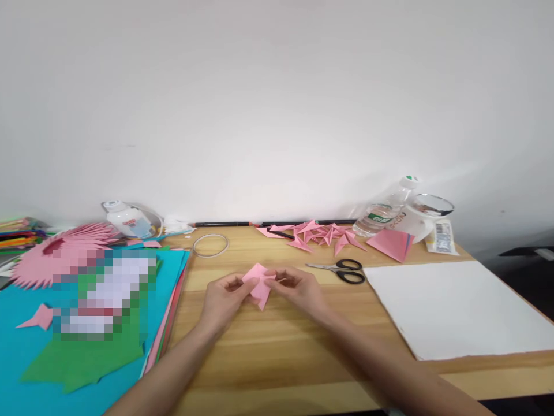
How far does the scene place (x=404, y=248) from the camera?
438 millimetres

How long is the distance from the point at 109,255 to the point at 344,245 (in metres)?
0.562

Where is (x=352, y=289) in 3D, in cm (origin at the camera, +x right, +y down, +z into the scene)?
(14.7, 21.3, 36.7)

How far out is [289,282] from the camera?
1.095ft

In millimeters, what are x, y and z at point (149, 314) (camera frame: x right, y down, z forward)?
(-212, 235, 288)

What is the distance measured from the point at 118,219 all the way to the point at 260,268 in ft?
1.048

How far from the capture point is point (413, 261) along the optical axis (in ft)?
1.421

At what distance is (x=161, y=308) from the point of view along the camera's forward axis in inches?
11.73

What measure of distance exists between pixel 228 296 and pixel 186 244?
0.229 m

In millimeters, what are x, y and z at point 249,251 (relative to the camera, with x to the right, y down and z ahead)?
(-67, 136, 424)

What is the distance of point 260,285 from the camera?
31.5 centimetres

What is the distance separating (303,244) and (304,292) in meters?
0.177

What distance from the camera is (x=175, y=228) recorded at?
442 mm

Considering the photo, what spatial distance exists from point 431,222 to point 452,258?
0.455 feet

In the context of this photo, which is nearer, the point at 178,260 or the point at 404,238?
the point at 178,260

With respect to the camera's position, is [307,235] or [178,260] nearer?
[178,260]

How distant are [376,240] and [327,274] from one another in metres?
0.186

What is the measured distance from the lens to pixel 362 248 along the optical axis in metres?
0.457

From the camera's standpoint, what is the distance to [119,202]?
1.132 feet

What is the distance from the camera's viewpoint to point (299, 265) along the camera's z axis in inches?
15.80
